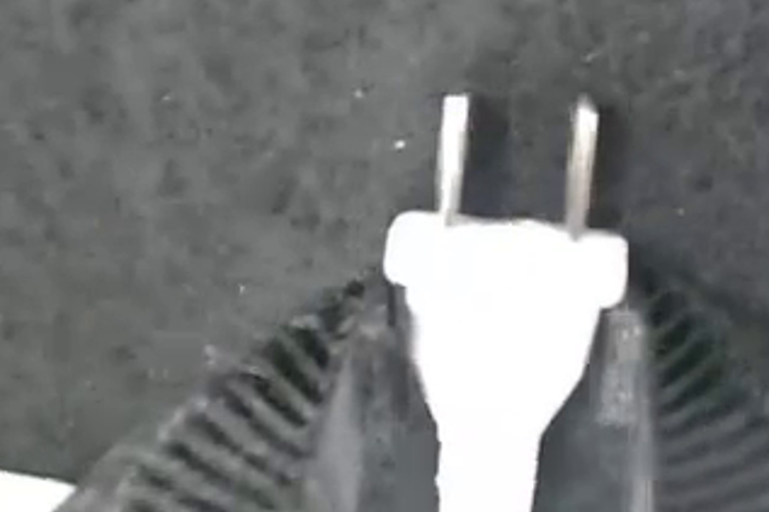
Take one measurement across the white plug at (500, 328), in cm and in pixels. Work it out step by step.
Real size ≈ 2.0 cm
Opposite edges: (414, 345), (609, 307)
Size in the image = sqrt((609 - 414)^2 + (345 - 307)^2) = 199 px
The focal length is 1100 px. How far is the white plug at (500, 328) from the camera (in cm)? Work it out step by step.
Distance = focal length * real size / size in the image = 1100 * 2.0 / 199 = 11.1 cm
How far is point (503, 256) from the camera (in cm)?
10.6
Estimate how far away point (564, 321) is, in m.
0.108
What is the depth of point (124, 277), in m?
0.121
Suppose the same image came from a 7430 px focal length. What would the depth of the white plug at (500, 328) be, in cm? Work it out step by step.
Distance = focal length * real size / size in the image = 7430 * 2.0 / 199 = 74.7 cm
